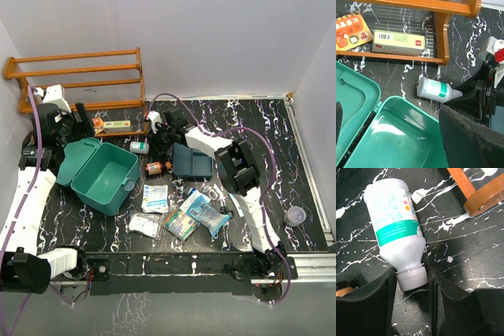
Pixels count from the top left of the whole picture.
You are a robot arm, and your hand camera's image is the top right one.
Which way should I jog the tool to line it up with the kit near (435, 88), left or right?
right
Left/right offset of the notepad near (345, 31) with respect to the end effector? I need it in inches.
left 4.3
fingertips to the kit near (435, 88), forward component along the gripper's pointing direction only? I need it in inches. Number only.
7.3
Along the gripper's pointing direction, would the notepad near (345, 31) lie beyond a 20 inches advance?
no
